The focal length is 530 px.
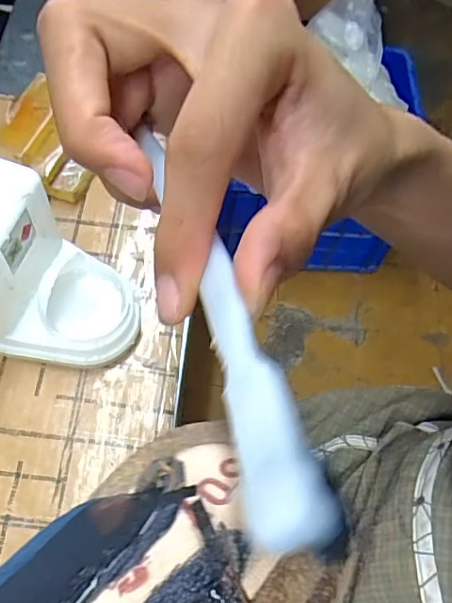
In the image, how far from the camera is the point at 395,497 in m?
0.366

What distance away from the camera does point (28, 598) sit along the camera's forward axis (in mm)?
85

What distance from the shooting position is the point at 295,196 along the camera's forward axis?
15.0 cm

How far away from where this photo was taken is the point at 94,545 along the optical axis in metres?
0.097

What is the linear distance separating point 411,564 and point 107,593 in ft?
0.991

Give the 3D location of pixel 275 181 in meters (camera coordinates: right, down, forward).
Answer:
(0.013, -0.033, 0.164)

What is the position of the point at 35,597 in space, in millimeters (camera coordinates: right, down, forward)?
(-35, 54, 85)

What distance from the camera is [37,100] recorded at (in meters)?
0.491

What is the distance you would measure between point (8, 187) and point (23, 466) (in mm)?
193

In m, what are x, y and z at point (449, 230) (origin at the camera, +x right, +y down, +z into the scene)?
(0.109, -0.031, 0.282)

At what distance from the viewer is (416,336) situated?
1353mm

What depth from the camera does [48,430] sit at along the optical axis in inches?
14.50

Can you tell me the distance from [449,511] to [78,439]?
0.258 meters

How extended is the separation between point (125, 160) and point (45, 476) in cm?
28.1

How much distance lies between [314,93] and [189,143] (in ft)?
0.154

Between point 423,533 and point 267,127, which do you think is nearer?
point 267,127

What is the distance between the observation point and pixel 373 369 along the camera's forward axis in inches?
53.21

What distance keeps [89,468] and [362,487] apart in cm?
21.9

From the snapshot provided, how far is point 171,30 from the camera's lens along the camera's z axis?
15.8 centimetres
